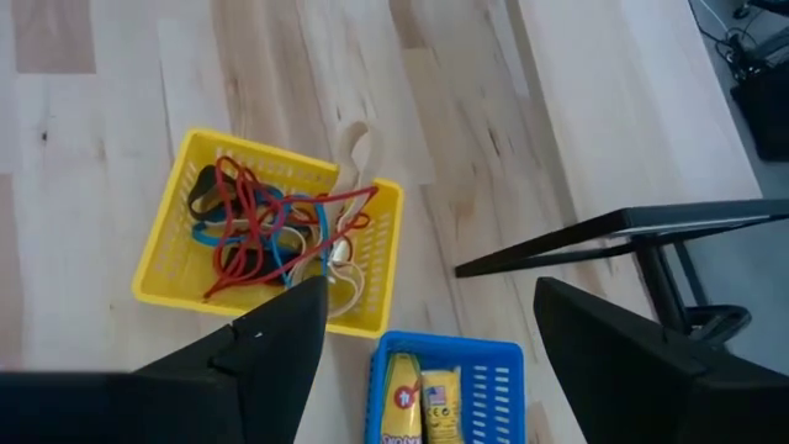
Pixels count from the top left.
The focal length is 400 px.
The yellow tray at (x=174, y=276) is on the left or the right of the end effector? Left.
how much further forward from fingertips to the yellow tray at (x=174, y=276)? Approx. 5.5 inches.
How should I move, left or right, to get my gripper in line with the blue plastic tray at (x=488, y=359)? Right.
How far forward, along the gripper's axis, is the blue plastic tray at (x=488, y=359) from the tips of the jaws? Approx. 6.1 inches.
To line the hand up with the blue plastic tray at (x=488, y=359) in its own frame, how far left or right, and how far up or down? 2.4 inches right / 5.9 inches down.
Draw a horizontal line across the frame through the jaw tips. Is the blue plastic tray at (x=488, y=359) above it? No.
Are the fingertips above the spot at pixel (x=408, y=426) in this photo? Yes.
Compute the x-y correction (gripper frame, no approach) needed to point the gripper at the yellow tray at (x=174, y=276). 6.2 inches left / 2.8 inches down.
